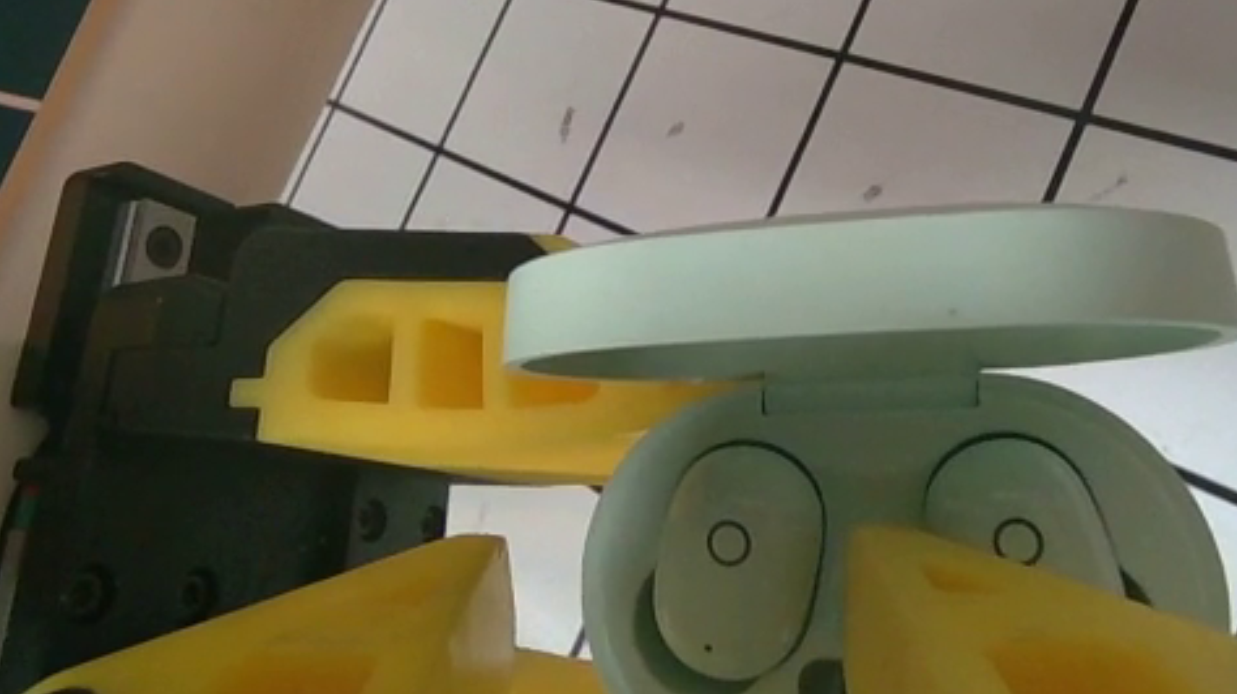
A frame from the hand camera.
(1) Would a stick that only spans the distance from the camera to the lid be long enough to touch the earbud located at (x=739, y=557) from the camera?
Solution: No.
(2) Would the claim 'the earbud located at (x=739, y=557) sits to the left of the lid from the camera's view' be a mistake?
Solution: No.
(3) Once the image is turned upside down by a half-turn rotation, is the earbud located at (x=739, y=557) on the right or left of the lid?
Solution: Right.
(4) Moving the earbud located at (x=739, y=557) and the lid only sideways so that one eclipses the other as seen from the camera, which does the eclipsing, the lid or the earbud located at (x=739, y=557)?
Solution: The lid.
